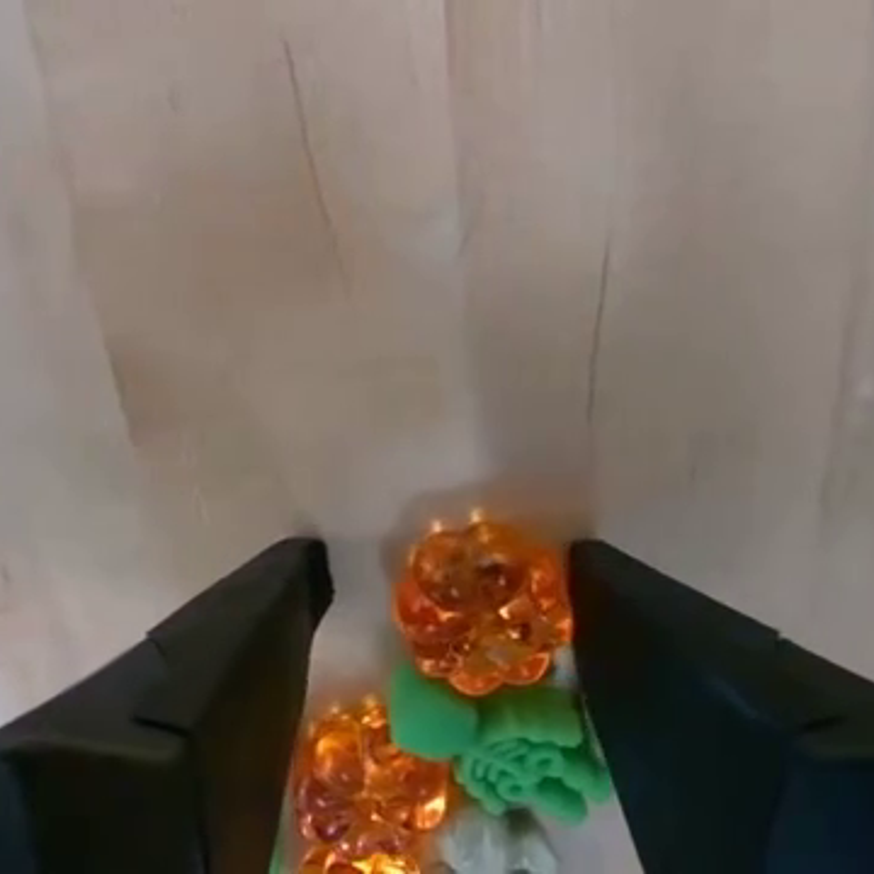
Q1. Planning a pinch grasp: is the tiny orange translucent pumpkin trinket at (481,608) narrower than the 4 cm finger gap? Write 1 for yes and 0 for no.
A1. 1

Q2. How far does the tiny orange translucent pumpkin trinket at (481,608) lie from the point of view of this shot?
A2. 10.0 cm

